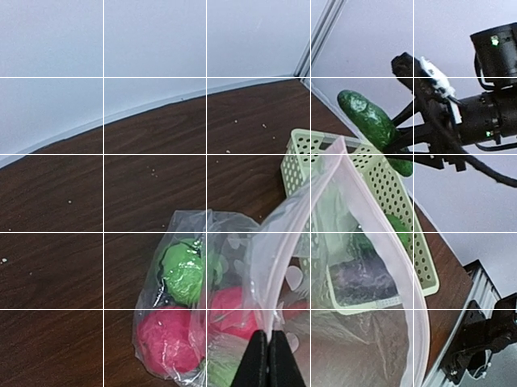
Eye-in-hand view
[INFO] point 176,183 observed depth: 40.8 cm
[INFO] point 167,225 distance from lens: 36.7 cm
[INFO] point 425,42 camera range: 44.1 cm
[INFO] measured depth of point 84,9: 26.1 cm
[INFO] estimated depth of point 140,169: 40.1 cm
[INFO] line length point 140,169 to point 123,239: 12.3 cm
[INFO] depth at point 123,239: 33.5 cm
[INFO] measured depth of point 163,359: 23.3 cm
